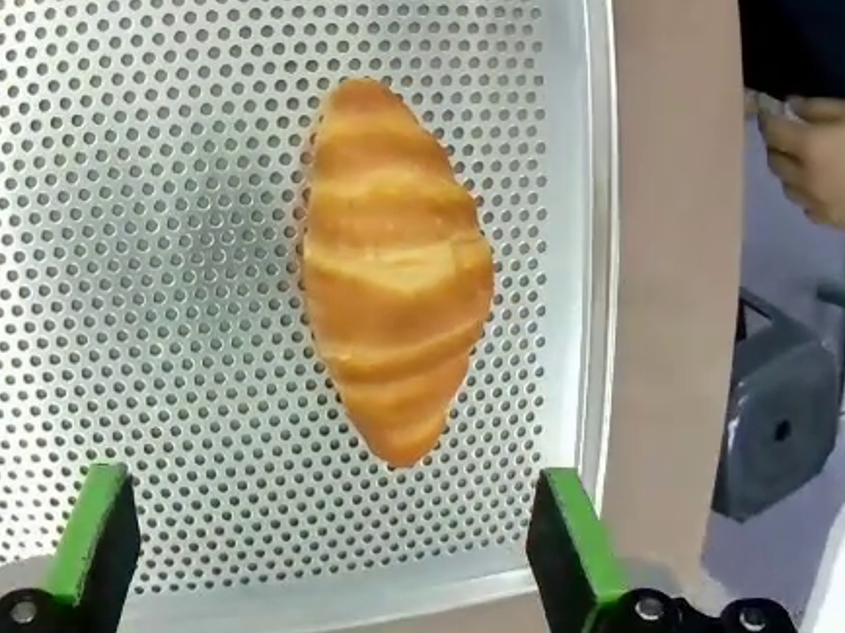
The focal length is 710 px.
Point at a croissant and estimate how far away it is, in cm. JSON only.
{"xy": [398, 275], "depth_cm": 22.9}
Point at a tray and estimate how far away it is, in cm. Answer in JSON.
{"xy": [8, 168], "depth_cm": 24.7}
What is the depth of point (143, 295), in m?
0.265
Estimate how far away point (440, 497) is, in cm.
30.5
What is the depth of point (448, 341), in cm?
24.2
